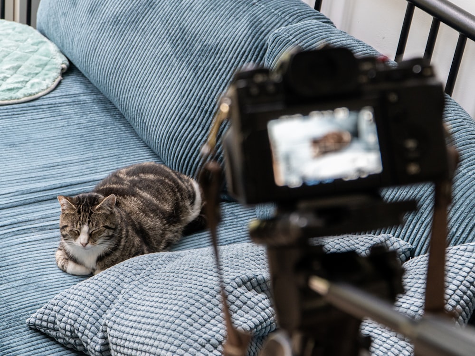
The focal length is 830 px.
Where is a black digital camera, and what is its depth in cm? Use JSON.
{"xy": [333, 127], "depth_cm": 49.8}
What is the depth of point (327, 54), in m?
0.495
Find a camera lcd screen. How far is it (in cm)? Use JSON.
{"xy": [324, 147], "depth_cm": 49.9}
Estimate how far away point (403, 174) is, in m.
0.495
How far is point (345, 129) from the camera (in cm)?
49.8
